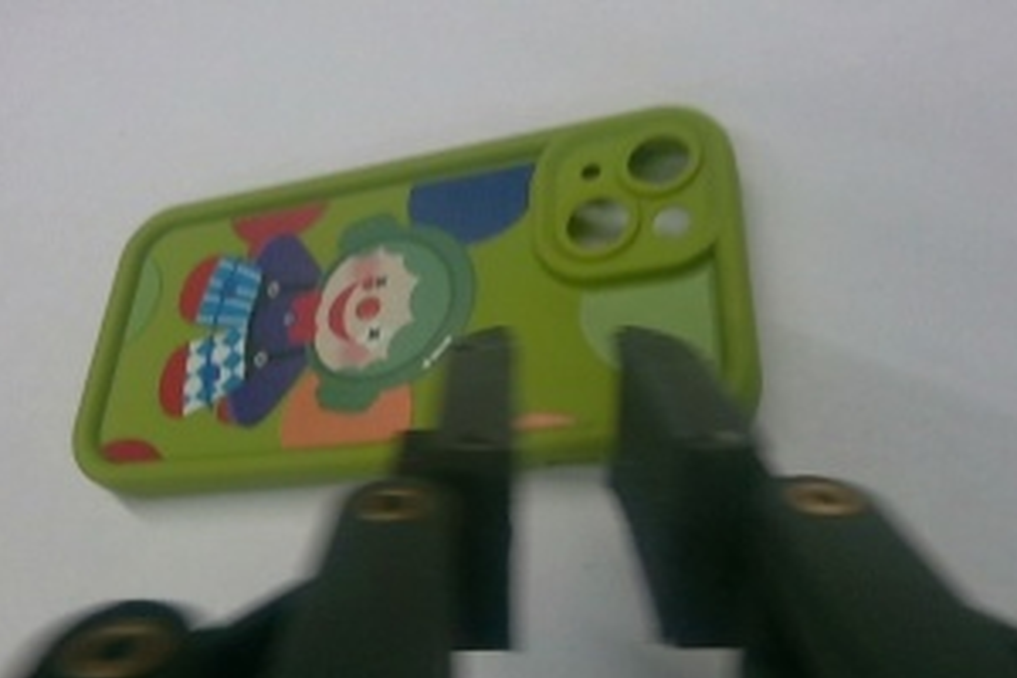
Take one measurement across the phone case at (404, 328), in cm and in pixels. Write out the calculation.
Actual size ≈ 15.1 cm
Endpoints: (87, 395), (745, 258)
Size in pixels = √((745 − 87)² + (395 − 258)²) = 672 px
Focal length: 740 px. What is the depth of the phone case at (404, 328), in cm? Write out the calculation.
Distance = focal length × actual size / size in pixels = 740 × 15.1 / 672 = 16.6 cm
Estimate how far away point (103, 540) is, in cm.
17.1
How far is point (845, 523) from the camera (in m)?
0.072
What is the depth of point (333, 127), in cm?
20.2
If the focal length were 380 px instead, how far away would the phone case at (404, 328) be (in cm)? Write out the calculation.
Distance = focal length × actual size / size in pixels = 380 × 15.1 / 672 = 8.5 cm
